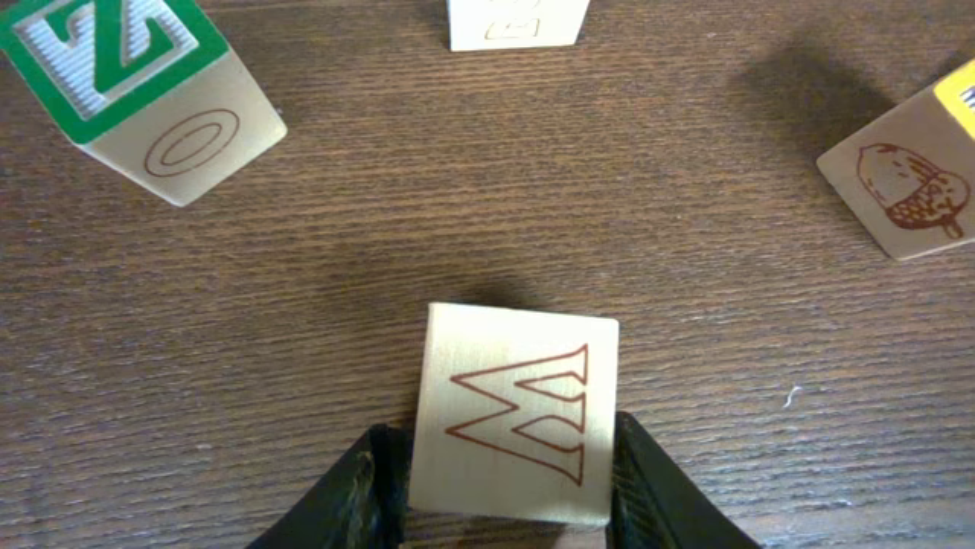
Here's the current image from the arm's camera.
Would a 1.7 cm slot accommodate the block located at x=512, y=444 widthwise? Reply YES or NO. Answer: NO
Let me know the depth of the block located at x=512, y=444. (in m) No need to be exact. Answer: It's roughly 0.08 m from the lens.
